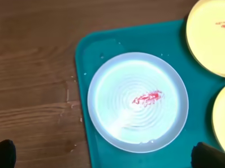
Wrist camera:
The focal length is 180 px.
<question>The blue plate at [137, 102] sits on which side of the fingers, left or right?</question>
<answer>Hmm, right.</answer>
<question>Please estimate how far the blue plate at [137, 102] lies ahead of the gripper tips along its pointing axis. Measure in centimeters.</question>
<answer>About 23.3cm.</answer>
